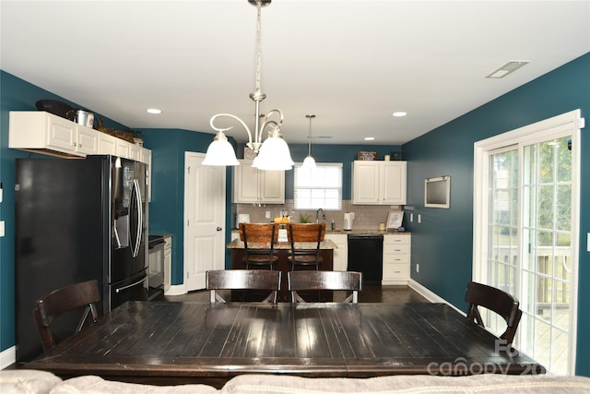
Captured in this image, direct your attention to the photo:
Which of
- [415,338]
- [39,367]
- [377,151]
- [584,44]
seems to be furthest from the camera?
[377,151]

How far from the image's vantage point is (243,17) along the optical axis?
2.03m

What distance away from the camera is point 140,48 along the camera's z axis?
2.47 m

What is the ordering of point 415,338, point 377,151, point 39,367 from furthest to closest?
1. point 377,151
2. point 415,338
3. point 39,367

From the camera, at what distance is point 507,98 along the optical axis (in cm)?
341

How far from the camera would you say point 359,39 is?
2.29 m

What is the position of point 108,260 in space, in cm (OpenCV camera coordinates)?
(-156, 53, 307)

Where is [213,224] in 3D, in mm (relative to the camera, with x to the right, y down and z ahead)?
(-1287, 436, 5801)

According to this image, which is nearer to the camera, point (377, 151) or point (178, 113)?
point (178, 113)

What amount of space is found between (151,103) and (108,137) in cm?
59

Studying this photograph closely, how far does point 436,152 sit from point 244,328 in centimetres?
429

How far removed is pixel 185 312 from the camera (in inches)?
82.9

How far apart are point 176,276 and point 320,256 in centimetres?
242

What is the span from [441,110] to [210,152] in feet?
10.4

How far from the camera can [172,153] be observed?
213 inches

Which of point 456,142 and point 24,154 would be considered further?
point 456,142

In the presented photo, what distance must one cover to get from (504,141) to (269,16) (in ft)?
8.58

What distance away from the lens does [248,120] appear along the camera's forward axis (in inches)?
188

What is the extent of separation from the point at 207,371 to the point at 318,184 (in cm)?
574

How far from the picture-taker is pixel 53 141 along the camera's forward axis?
304 centimetres

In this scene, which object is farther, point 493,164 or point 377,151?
point 377,151

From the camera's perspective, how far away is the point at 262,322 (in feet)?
6.30

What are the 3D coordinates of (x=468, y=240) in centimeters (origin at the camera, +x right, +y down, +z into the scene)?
(199, 50, 420)
